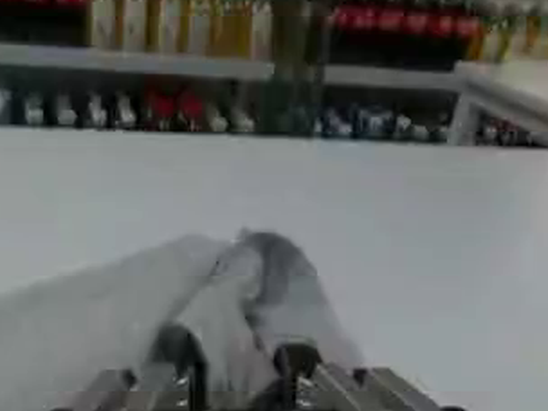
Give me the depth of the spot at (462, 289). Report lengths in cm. Around 43.5cm.
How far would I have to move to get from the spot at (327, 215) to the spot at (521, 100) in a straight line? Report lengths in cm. Around 84.8cm.
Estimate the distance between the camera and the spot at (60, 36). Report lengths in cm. Around 125.2cm.
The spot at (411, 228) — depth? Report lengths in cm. Around 51.8cm.
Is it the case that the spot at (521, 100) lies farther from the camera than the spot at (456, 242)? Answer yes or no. Yes.
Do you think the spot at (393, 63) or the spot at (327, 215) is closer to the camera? The spot at (327, 215).
